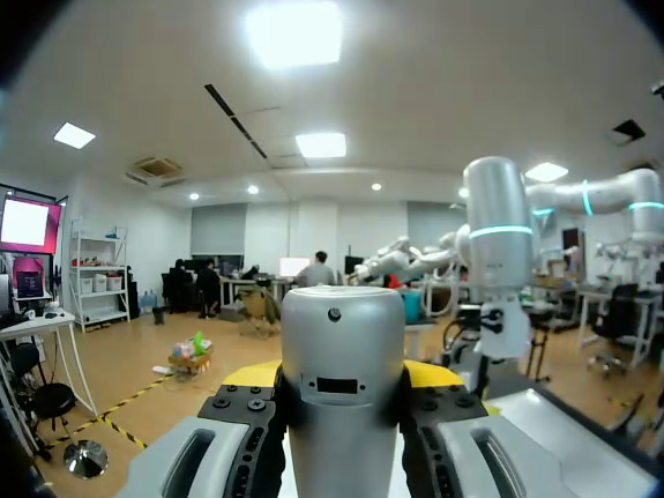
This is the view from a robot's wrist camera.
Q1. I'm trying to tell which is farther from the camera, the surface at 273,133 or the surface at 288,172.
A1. the surface at 288,172

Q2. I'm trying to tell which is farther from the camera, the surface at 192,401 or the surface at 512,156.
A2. the surface at 512,156

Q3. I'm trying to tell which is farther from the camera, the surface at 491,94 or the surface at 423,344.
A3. the surface at 423,344

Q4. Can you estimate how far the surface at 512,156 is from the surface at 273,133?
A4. roughly 328 cm

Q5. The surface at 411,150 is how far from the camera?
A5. roughly 307 cm

